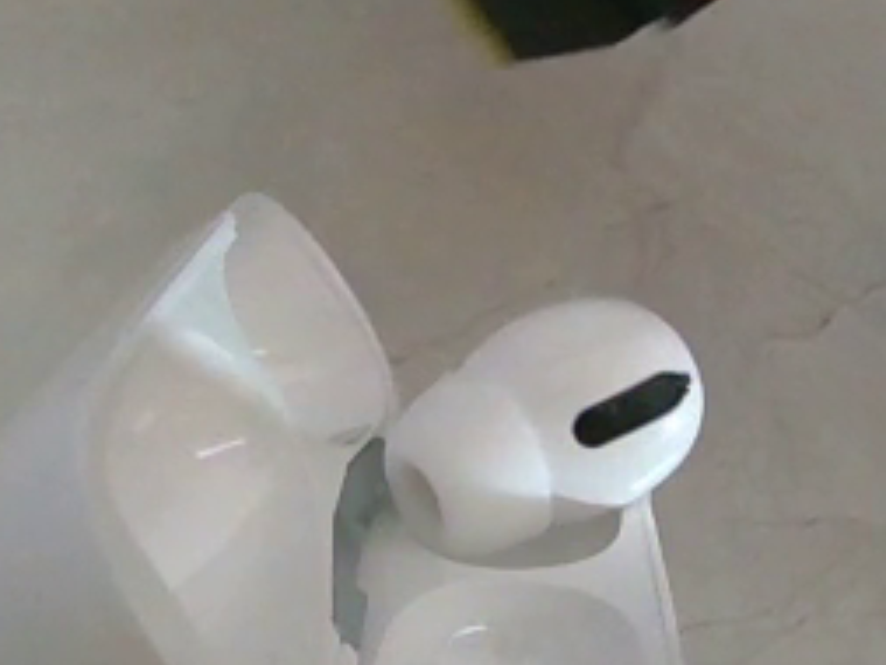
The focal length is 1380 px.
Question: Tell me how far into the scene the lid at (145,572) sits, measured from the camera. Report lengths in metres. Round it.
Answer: Around 0.06 metres.

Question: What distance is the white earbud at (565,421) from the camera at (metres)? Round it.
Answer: Around 0.09 metres.

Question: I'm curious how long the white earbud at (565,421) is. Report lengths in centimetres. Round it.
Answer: Around 2 centimetres.

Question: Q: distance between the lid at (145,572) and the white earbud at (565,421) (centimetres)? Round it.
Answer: Around 4 centimetres.

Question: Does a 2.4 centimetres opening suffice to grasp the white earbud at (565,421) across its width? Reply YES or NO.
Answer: YES.

